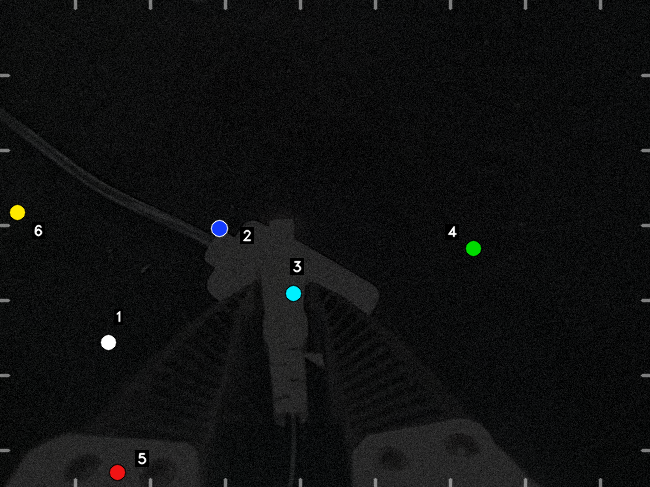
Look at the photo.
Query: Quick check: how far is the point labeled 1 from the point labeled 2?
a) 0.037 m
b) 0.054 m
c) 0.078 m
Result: b) 0.054 m
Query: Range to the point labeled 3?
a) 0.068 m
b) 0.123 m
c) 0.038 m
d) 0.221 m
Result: b) 0.123 m
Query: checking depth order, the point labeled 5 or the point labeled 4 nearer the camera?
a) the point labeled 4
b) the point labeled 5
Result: b) the point labeled 5
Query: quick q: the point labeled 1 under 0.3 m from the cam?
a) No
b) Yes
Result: b) Yes
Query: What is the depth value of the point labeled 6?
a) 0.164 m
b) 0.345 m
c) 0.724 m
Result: a) 0.164 m
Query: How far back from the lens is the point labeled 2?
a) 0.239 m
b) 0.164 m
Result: b) 0.164 m
